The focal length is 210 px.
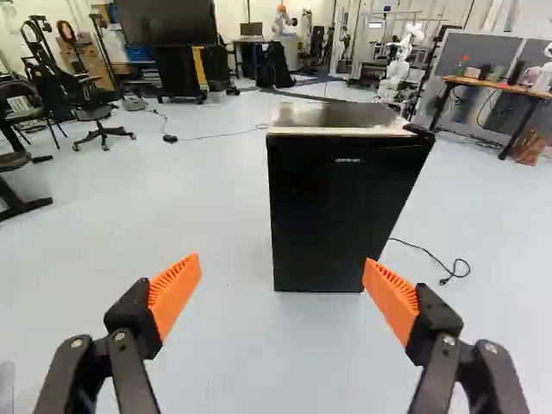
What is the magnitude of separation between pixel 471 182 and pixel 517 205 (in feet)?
1.266

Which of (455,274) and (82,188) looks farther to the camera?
(82,188)

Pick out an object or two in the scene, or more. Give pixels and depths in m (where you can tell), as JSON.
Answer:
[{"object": "big dark screen", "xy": [168, 30], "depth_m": 2.942}, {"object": "black cable", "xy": [427, 254]}, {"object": "wheeled office chair", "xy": [99, 117]}]

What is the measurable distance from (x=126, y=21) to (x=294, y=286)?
4477 millimetres

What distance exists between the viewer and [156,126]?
300.9 cm

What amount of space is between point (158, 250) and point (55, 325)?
0.521m

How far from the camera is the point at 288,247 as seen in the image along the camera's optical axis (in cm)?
82.7

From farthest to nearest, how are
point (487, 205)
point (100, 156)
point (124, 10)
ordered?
point (124, 10), point (100, 156), point (487, 205)

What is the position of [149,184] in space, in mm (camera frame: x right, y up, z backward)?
(-1184, 272, -1803)

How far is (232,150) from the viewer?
2360 mm

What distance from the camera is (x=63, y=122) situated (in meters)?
3.193

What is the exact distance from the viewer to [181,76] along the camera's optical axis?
146.20 inches

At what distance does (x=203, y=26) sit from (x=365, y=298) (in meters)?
3.903

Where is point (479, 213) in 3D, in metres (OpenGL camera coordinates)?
(1.494, 0.012, -1.558)

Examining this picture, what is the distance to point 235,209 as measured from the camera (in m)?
1.538

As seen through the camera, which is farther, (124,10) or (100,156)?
(124,10)

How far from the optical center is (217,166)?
204.8 centimetres

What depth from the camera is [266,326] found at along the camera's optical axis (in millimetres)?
905
